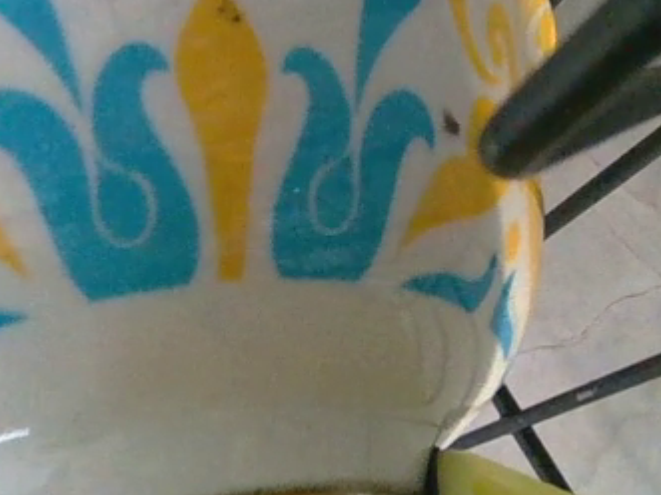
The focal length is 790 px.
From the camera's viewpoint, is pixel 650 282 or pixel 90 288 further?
pixel 650 282

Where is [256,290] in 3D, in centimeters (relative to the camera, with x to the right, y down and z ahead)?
(-0.7, 0.4, 7.5)

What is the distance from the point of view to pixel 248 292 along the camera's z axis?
0.074 meters

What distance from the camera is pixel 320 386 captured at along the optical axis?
0.080 m

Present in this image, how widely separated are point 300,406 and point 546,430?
0.381 ft

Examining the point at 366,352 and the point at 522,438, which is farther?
the point at 522,438

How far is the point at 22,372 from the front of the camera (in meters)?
0.071

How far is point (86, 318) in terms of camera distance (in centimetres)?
7.1

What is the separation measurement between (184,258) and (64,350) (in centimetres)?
1.3

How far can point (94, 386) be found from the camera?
7.2 centimetres

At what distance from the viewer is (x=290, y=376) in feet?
0.256

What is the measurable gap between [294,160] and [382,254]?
0.014 m

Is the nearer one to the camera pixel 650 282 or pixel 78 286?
pixel 78 286

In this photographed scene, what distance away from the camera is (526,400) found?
0.182 m

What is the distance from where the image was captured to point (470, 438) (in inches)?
8.06

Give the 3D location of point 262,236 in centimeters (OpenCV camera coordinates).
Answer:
(-0.6, -0.1, 7.3)

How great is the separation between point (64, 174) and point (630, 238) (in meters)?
0.105

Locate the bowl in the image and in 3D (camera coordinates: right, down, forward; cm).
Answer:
[102, 116], at (-1.9, -1.1, 6.7)
